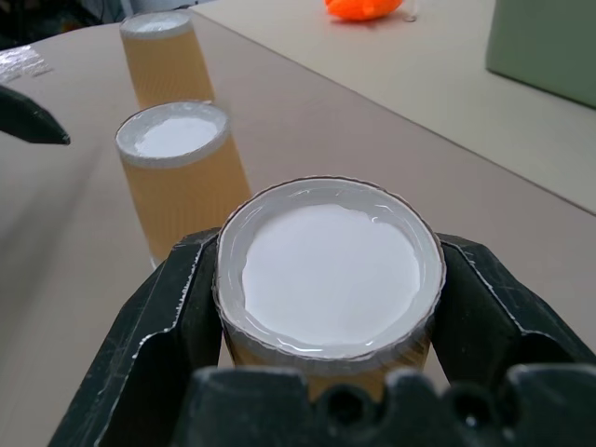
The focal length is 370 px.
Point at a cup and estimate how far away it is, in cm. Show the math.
Location: (177, 148)
Endpoints: (131, 192), (239, 159)
Apparent span = sqrt((239 - 131)**2 + (192 - 159)**2) = 113 px
Real span ~ 5.7 cm
Distance from the camera = focal length * real span / apparent span = 370 * 5.7 / 113 = 18.7 cm
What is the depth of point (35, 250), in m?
0.26
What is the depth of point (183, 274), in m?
0.07
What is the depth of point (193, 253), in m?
0.08
